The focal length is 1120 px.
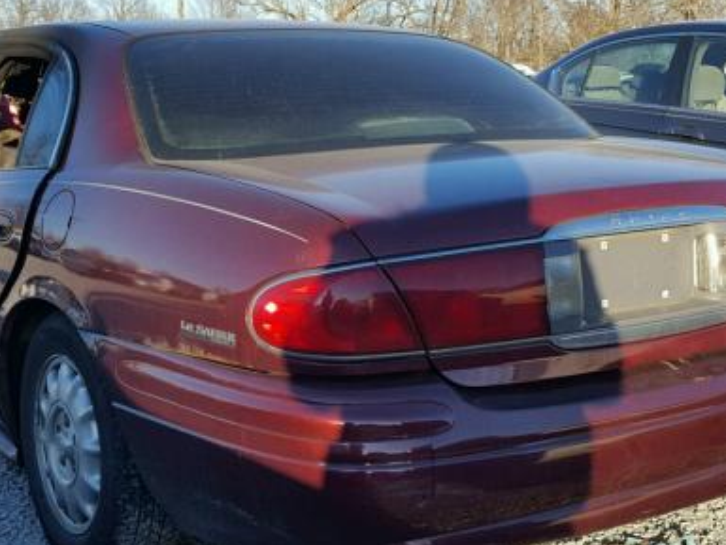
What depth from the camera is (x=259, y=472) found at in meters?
2.35

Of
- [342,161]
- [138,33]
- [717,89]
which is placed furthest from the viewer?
[717,89]

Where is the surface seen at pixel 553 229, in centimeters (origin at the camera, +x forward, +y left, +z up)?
(244, -41, 9)

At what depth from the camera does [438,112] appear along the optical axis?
3.34 metres

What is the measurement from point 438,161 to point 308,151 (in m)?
0.37

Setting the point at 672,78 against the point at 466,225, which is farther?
the point at 672,78

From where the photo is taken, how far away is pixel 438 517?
2304 millimetres

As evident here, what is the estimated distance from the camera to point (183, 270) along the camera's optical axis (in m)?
2.52

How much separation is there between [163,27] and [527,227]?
1.63 metres

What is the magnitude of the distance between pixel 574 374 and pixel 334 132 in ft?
3.38

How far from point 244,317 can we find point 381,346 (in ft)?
0.98

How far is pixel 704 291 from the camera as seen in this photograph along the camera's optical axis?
2.69 metres

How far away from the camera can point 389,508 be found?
7.43ft

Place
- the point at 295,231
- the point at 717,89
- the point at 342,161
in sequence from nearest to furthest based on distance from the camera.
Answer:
1. the point at 295,231
2. the point at 342,161
3. the point at 717,89

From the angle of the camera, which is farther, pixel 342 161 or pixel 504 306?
pixel 342 161

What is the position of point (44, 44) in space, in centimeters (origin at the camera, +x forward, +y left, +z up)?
(357, 103, 74)

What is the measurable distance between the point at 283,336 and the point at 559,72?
5.70m

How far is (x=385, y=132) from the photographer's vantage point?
3.15 metres

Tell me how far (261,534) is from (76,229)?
39.1 inches

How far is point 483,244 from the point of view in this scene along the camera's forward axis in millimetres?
2387

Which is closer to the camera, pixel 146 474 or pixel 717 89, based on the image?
pixel 146 474

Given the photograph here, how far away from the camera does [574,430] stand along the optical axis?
2.40 m

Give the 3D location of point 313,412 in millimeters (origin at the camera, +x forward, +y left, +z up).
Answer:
(2288, 101, -285)
